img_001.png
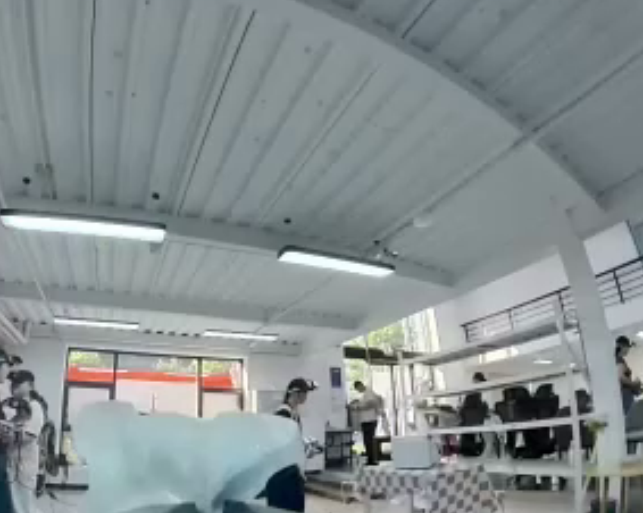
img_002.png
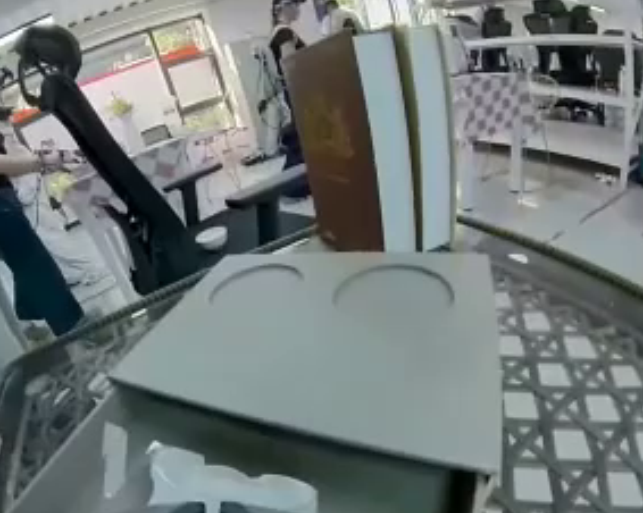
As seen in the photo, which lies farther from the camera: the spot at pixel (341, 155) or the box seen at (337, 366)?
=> spot at pixel (341, 155)
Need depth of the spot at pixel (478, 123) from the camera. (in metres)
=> 1.97
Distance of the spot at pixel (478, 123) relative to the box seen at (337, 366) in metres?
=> 2.15
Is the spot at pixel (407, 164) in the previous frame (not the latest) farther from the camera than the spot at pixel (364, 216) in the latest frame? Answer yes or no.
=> yes
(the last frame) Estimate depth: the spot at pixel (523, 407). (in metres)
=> 0.21
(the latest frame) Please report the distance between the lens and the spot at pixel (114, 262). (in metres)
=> 1.55
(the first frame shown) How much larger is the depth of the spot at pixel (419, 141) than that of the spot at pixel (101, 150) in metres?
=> 0.43
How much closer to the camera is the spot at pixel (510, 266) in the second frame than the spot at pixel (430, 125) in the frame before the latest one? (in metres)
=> 1.97
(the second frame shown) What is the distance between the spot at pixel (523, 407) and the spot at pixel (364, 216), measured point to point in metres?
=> 0.22
